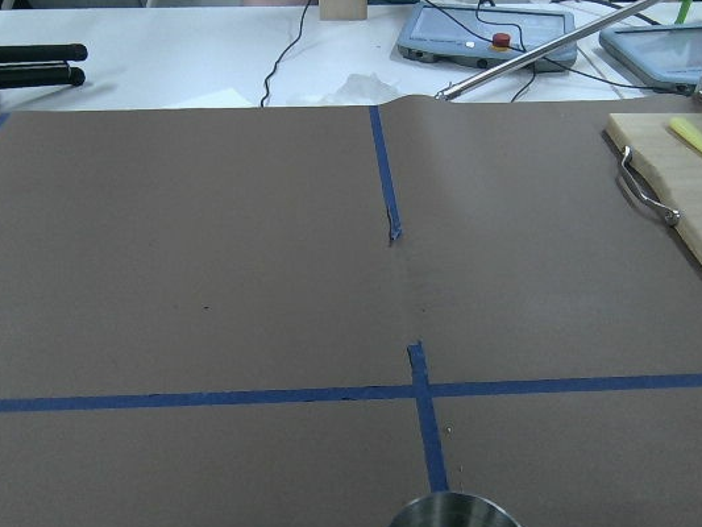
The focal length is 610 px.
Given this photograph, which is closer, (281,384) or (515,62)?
(281,384)

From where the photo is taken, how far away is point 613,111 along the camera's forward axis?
66.7 cm

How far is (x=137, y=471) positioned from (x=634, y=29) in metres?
1.101

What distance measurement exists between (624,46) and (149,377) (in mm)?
971

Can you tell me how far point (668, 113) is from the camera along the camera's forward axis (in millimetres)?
629

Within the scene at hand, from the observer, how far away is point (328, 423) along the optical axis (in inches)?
14.13

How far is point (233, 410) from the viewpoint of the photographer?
1.202 feet

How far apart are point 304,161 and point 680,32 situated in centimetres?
85.4

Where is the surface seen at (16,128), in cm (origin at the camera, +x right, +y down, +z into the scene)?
(-35.1, -14.2, 64.3)

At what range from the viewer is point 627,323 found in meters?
0.423

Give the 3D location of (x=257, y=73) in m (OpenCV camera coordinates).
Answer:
(-0.154, -0.314, 1.017)

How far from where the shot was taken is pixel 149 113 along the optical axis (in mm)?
667

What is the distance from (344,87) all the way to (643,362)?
0.558 metres

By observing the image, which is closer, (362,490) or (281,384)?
(362,490)

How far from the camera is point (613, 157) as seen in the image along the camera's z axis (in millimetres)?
597

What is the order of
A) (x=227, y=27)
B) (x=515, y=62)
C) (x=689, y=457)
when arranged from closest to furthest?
(x=689, y=457)
(x=515, y=62)
(x=227, y=27)

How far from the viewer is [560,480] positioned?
330 mm

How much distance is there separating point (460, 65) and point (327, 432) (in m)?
0.825

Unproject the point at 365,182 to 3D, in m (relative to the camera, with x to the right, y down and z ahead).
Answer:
(0.013, -0.074, 0.563)

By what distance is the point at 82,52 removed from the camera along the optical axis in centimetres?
93.1

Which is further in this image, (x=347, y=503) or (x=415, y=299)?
(x=415, y=299)

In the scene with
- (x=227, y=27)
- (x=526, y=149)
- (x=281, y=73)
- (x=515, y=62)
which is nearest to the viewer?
(x=526, y=149)

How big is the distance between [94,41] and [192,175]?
71.9 centimetres
